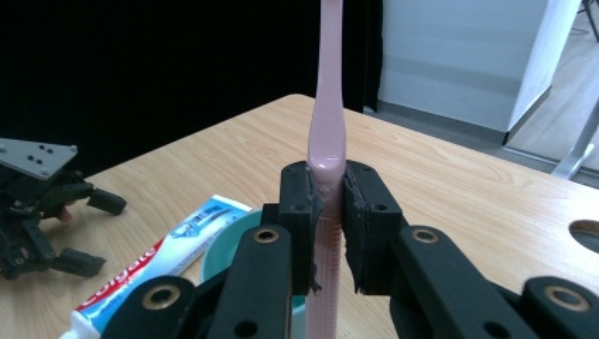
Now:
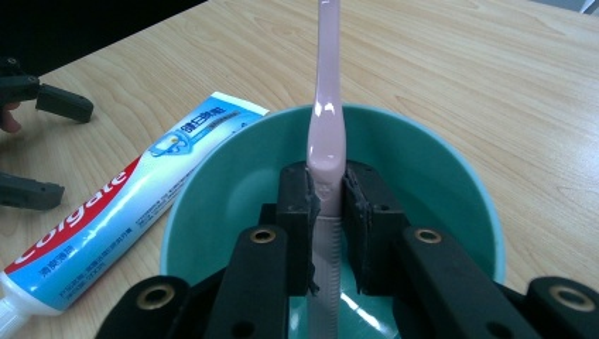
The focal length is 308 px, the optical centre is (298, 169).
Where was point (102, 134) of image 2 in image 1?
[130, 224]
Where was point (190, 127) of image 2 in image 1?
[197, 219]
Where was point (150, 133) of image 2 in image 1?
[166, 223]
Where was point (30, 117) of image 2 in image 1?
[77, 211]
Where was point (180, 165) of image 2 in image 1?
[191, 245]
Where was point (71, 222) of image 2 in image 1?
[119, 279]
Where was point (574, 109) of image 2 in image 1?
[446, 208]
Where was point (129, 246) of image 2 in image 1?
hidden
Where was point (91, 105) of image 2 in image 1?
[124, 202]
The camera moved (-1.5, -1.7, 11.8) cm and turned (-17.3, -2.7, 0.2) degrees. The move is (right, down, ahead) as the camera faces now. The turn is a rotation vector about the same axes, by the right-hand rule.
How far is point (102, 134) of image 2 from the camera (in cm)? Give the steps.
In image 1: (130, 224)
Lens distortion: small
With the camera's turn undone = (130, 224) rotated by (17.3, 2.7, -0.2) degrees = (150, 131)
Disparity in x = 150 - 102 = 48 px
Pixels from centre = 150 - 298 = -148 px
Depth = (focal length * move right - pixels from centre * move ahead) / disparity = (308 * (-1.5) - (-148) * 11.8) / 48 = (-462 - (-1746.4)) / 48 = 1284.4 / 48 = 26.8 cm
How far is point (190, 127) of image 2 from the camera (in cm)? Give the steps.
In image 1: (197, 219)
Lens distortion: small
With the camera's turn undone = (197, 219) rotated by (17.3, 2.7, -0.2) degrees = (213, 126)
Disparity in x = 213 - 190 = 23 px
Pixels from centre = 213 - 298 = -85 px
Depth = (focal length * move right - pixels from centre * move ahead) / disparity = (308 * (-1.5) - (-85) * 11.8) / 23 = (-462 - (-1003)) / 23 = 541 / 23 = 23.5 cm
